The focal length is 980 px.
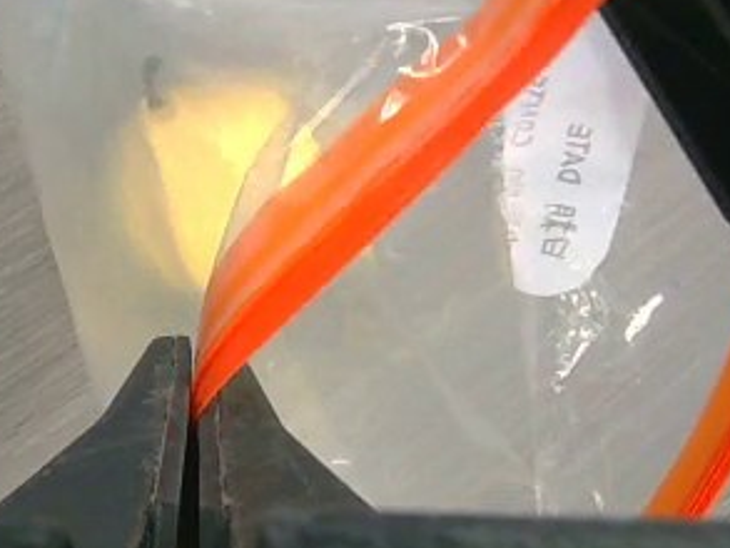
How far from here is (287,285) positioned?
115mm

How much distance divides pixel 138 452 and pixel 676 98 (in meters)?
0.108

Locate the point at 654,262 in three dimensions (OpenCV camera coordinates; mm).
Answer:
(139, -6, 505)

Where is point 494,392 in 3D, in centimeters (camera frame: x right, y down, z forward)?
(5.7, 5.3, 45.7)

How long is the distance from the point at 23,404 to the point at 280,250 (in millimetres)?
289

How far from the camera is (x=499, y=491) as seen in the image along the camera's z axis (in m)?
0.449

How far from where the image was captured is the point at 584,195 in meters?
0.220

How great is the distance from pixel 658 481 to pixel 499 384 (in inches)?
3.57

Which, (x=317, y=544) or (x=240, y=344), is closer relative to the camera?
(x=317, y=544)

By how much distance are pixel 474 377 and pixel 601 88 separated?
261mm

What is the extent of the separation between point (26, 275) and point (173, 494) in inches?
12.39

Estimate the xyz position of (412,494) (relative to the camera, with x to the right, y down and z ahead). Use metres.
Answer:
(0.019, 0.095, 0.431)

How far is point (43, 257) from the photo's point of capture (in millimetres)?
386

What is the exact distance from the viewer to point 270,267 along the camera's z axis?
116 mm

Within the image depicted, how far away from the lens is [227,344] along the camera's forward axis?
0.116 meters

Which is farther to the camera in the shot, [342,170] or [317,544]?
[342,170]

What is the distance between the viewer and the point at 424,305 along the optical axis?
0.448 meters

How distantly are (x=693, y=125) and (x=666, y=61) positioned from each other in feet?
0.037

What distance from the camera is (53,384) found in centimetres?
37.8

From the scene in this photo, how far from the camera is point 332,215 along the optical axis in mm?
116
